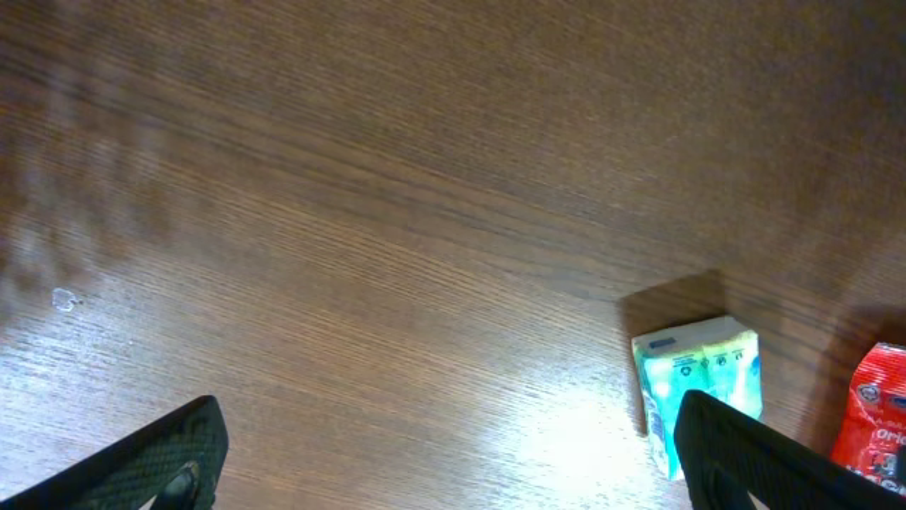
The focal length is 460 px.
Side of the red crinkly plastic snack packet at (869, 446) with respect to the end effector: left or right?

Confirmed: right.

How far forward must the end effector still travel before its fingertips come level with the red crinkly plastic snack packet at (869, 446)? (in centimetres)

About 10.3 cm.

